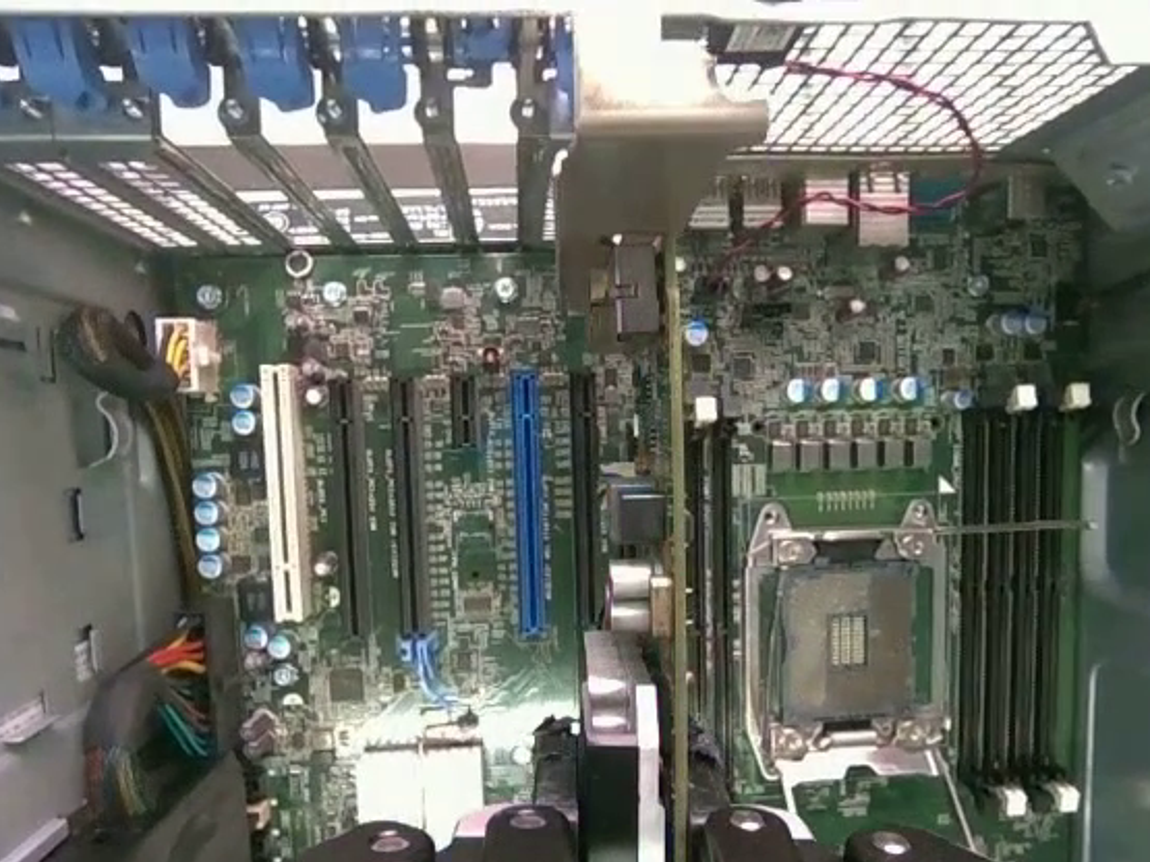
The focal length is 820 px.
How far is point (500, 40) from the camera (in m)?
0.163
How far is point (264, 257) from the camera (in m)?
0.275
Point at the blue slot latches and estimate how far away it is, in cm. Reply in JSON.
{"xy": [369, 52], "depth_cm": 15.6}
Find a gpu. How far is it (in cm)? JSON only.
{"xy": [637, 765], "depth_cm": 11.9}
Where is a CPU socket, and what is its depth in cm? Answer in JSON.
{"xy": [852, 643], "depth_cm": 30.0}
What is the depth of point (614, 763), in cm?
11.9
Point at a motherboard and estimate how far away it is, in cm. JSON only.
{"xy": [461, 519], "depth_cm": 28.6}
